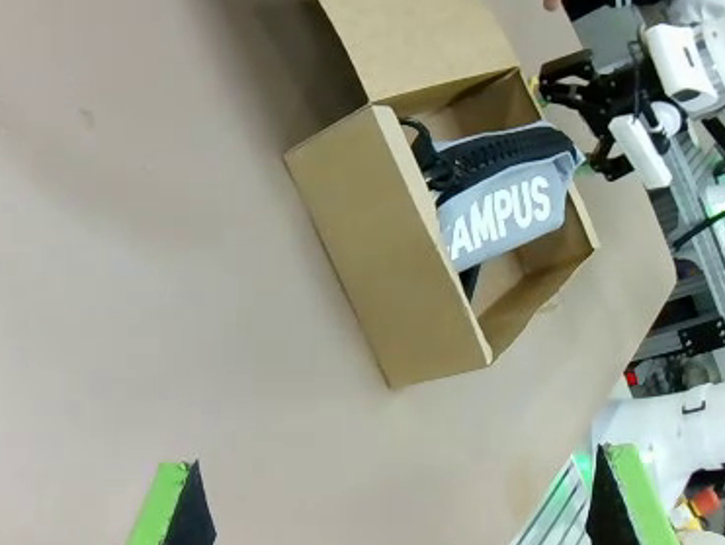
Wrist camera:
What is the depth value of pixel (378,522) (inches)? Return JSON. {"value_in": 17.8}
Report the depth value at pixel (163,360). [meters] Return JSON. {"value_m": 0.373}
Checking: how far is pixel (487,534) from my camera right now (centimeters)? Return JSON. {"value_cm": 53.2}
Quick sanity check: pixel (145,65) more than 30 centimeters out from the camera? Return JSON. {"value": true}
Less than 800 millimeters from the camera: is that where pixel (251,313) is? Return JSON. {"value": true}
